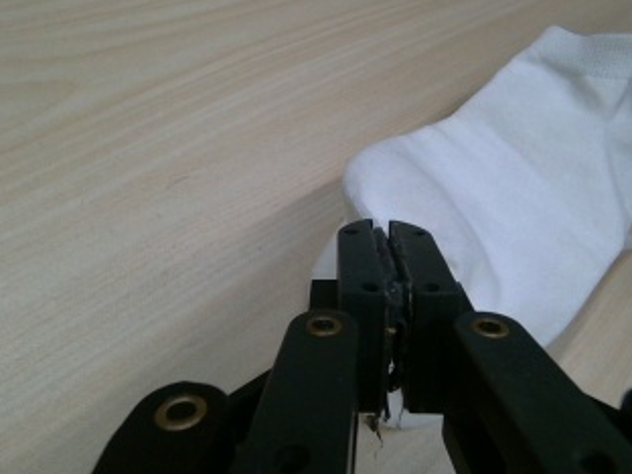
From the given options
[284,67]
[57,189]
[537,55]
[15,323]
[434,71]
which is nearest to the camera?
[15,323]

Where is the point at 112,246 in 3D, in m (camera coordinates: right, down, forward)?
(-0.066, 0.003, 0.148)

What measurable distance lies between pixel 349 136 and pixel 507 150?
0.066 meters

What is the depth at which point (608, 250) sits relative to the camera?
15.6cm

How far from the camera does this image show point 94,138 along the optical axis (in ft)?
0.546

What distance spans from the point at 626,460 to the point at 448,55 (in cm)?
23.3

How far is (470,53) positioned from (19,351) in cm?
24.6

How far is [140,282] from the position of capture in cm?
14.4

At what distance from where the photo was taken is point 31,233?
0.145 metres

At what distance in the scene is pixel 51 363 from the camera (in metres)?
0.128

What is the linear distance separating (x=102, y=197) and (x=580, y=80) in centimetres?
19.1

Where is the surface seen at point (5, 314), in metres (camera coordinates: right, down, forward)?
(-0.089, 0.023, 0.132)

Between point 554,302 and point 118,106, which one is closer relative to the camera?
point 554,302

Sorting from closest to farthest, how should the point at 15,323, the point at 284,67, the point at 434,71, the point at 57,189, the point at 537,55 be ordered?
the point at 15,323 < the point at 57,189 < the point at 537,55 < the point at 284,67 < the point at 434,71

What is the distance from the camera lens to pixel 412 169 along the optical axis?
6.21 inches

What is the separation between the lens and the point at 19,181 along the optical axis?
15.3 cm

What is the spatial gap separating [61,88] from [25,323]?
3.67 inches

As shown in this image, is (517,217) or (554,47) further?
(554,47)

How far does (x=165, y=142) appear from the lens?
0.172 meters

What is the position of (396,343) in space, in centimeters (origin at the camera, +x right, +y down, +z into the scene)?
(1.5, 1.9, 7.9)

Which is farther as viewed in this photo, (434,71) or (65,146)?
(434,71)

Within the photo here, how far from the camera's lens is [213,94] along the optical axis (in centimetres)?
18.8

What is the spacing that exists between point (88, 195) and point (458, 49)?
0.202 metres
